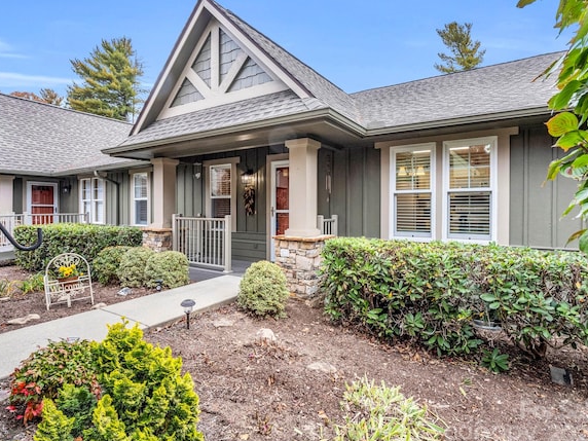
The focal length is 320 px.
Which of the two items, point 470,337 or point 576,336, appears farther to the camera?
point 470,337

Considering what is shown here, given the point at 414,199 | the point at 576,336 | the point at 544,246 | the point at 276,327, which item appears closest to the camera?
the point at 576,336

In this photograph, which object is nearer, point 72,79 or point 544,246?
point 544,246

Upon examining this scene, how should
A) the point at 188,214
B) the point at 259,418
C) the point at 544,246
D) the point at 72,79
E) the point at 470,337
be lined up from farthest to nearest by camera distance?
the point at 72,79
the point at 188,214
the point at 544,246
the point at 470,337
the point at 259,418

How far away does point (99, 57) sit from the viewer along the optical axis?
90.1 feet

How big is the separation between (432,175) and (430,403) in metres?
4.10

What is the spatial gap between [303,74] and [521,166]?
4368 mm

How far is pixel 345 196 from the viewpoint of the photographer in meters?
6.87

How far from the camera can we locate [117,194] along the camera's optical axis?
1096cm

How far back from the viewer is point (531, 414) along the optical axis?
277cm

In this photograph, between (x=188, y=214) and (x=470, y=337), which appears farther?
(x=188, y=214)

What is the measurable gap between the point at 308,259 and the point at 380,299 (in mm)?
1744

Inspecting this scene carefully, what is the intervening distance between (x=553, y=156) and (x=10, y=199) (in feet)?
51.1

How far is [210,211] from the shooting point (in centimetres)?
865

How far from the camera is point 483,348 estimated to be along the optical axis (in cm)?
361

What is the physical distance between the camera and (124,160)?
1008 centimetres

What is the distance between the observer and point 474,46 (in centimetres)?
2058

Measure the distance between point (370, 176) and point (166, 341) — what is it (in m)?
4.71

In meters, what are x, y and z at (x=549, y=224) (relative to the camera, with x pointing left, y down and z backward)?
(-4.10, 0.06, -5.13)

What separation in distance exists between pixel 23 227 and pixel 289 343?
8.94m

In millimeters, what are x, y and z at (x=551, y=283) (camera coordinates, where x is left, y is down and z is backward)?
(-2524, 611, -3146)

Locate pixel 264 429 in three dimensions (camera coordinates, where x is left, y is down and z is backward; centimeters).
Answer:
(22, 155, -243)

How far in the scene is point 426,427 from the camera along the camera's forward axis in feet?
8.29
